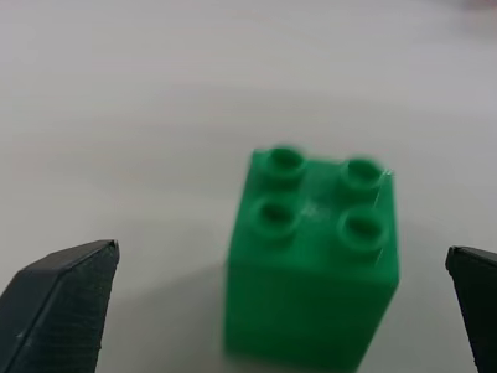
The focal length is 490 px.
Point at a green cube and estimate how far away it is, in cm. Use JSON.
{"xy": [312, 255], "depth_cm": 8.8}
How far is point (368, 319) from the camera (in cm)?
9.2
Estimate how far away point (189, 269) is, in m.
0.122
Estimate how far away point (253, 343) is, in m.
0.107
